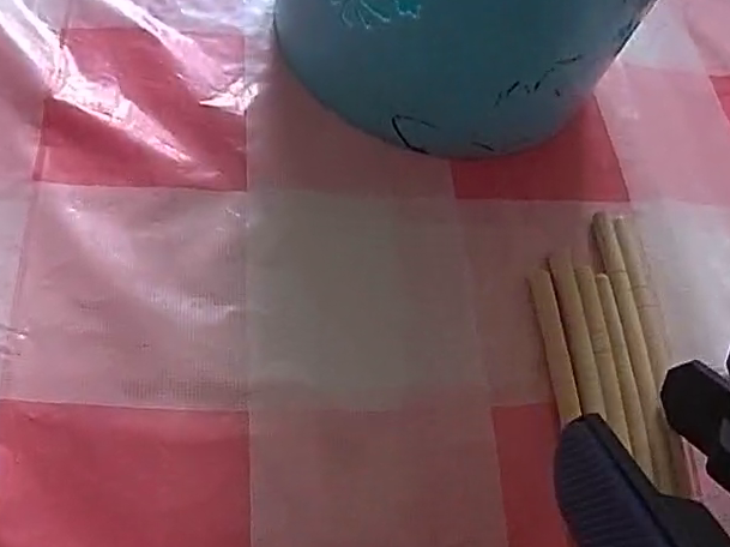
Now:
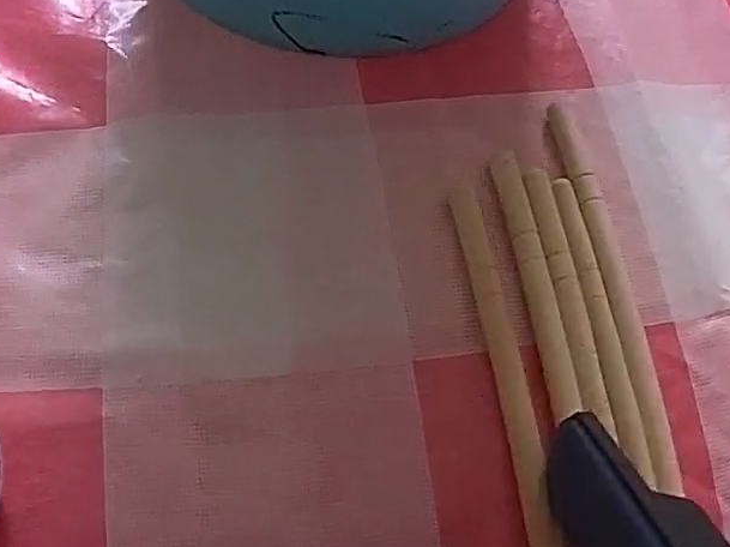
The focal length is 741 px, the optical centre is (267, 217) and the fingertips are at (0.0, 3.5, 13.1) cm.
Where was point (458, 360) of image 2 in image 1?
[525, 409]
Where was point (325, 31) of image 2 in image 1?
[432, 136]
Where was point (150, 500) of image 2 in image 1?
[285, 506]
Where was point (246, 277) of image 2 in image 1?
[363, 330]
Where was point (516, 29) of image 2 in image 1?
[573, 147]
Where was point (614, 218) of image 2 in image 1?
[639, 307]
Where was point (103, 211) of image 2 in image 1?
[244, 264]
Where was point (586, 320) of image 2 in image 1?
[617, 385]
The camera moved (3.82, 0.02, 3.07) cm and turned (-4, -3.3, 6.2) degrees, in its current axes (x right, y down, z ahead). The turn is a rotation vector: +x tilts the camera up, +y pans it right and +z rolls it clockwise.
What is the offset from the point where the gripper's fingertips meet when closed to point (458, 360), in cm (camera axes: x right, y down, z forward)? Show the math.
Same point in image 1: (525, 409)
Lens distortion: too large to triangulate
Estimated depth ≈ 12.8 cm
Right of the camera ≈ 3.4 cm
Down from the camera ≈ 2.6 cm
From the fingertips = (right, down, depth) - fingertips = (3.4, 2.6, 12.8) - (0.0, 3.5, 13.1) = (3.4, -0.9, -0.3) cm
Between the fingers? maybe
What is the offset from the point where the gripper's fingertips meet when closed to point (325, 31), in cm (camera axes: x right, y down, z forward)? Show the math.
Same point in image 1: (432, 136)
Lens distortion: small
Corrected for the turn = (432, 136) rotated by (4, 3.3, -6.2) degrees = (467, 61)
Parallax in x = 467 - 325 = 142 px
Pixels from centre = 467 - 267 = 200 px
Depth = (focal length * move right - pixels from centre * move ahead) / parallax = (741 * 3.82 - 200 * 3.07) / 142 = (2830.62 - 614) / 142 = 2216.62 / 142 = 15.6 cm
Right of the camera = (x - centre x) * depth / focal length = (325 - 267) * 15.6 / 741 = 1.2 cm
Down from the camera = (y - centre y) * depth / focal length = (31 - 217) * 15.6 / 741 = -3.9 cm
From the fingertips = (right, down, depth) - fingertips = (1.2, -3.9, 15.6) - (0.0, 3.5, 13.1) = (1.2, -7.4, 2.5) cm
Between the fingers? no
